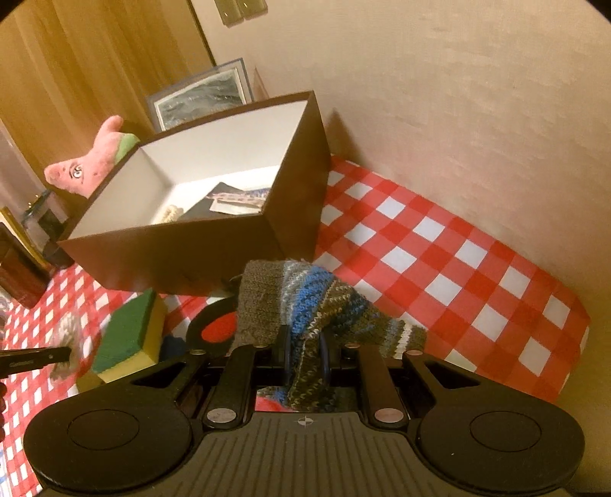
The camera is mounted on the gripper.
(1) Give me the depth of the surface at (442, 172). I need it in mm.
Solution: Around 278 millimetres.
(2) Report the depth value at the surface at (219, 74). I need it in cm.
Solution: Around 42.3 centimetres.
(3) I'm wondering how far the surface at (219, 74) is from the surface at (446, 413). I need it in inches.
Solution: Around 22.2 inches.
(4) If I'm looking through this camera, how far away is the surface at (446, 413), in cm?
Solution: Around 5.4 centimetres.
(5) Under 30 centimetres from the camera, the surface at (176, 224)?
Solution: Yes.
